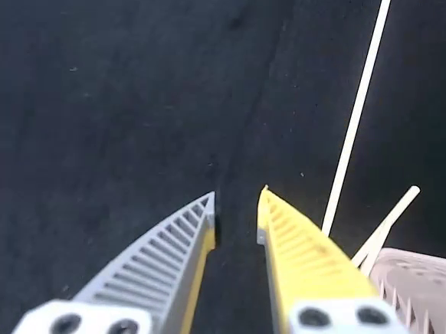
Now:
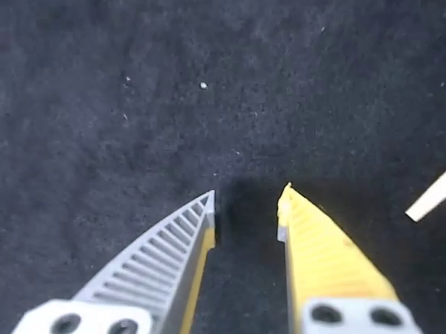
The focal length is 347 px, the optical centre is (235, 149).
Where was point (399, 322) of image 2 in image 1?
on the gripper
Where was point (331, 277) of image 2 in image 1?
moved
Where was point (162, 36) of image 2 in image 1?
hidden
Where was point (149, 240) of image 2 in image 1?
on the gripper
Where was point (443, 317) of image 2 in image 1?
out of view
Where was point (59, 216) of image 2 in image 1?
out of view
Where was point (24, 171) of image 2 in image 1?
out of view
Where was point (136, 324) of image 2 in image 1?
on the gripper
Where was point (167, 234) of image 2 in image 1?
on the gripper
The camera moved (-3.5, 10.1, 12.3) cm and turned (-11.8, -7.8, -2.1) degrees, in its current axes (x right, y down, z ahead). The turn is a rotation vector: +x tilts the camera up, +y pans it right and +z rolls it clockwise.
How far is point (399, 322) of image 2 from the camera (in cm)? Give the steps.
Same point in image 1: it moves with the camera, so can't triangulate
Depth by eye ≈ 7.0 cm
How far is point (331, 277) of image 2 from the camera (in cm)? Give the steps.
Same point in image 1: it moved, so can't triangulate
Depth by eye ≈ 8.6 cm
